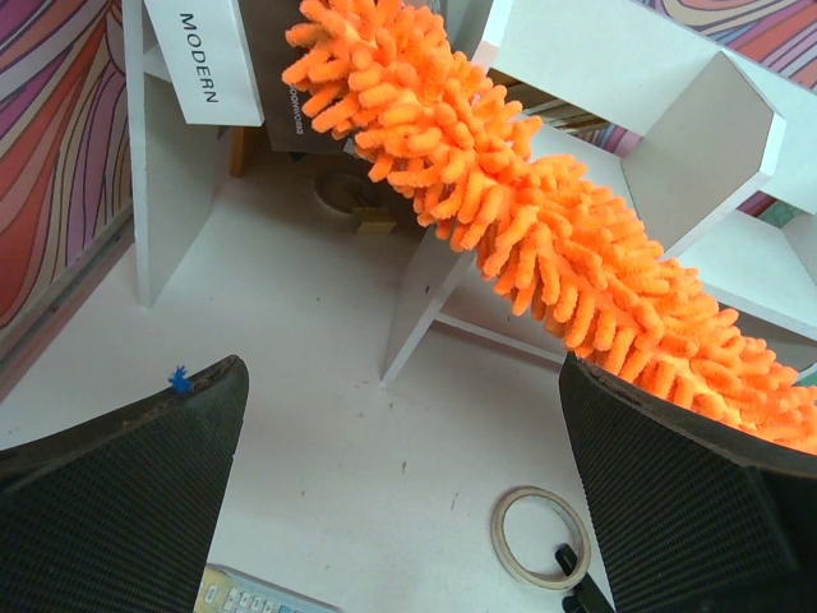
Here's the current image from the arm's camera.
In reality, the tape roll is 9.9 cm wide.
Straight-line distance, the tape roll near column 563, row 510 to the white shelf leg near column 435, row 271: 26.9 cm.
